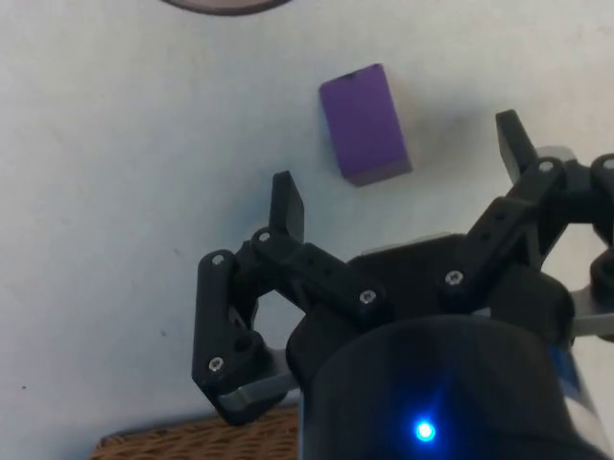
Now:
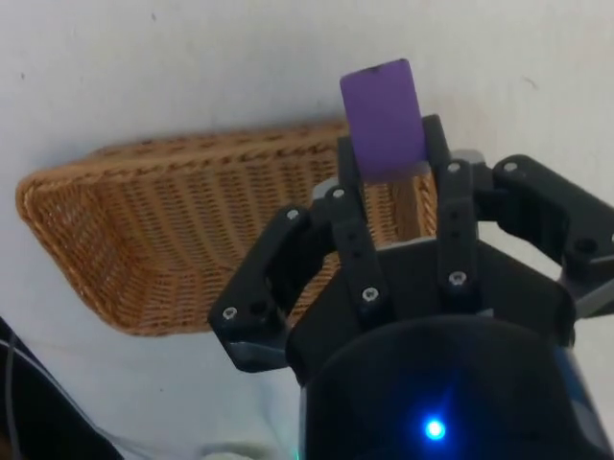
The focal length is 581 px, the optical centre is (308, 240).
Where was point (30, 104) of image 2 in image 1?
[34, 408]
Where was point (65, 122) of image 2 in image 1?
[73, 418]
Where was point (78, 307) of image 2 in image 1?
out of view
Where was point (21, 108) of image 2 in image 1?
[25, 411]
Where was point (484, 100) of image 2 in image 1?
hidden
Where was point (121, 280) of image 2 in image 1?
out of view
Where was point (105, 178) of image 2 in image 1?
out of view
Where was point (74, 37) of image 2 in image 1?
[78, 356]
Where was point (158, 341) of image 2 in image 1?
out of view
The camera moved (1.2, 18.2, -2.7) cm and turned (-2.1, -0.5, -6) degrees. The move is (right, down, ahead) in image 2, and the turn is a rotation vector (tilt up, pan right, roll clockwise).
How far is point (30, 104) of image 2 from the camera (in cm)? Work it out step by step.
In image 1: (34, 408)
Lens distortion: small
Corrected for the turn = (34, 408) rotated by (2.1, 0.5, 6) degrees = (28, 356)
Disparity in y = 356 - 104 = 252 px
Pixels from centre = 356 - 240 = 116 px
Depth = (focal length * move down - pixels from centre * move ahead) / disparity = (581 * 18.2 - 116 * (-2.7)) / 252 = (10574.2 - (-313.2)) / 252 = 10887.4 / 252 = 43.2 cm
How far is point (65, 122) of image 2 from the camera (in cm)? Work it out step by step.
In image 1: (73, 418)
Lens distortion: small
Corrected for the turn = (73, 418) rotated by (2.1, 0.5, 6) degrees = (65, 370)
Disparity in y = 370 - 122 = 248 px
Pixels from centre = 370 - 240 = 130 px
Depth = (focal length * move down - pixels from centre * move ahead) / disparity = (581 * 18.2 - 130 * (-2.7)) / 248 = (10574.2 - (-351)) / 248 = 10925.2 / 248 = 44.1 cm
